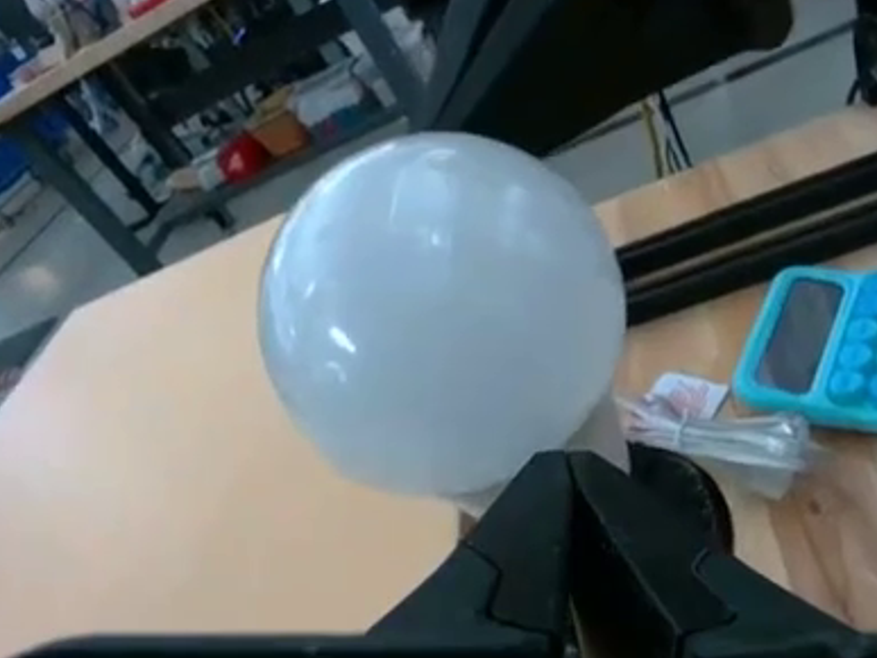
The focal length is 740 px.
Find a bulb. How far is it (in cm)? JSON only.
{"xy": [443, 314], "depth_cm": 10.8}
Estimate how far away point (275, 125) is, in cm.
244.4
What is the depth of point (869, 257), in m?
0.460
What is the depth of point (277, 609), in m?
0.469
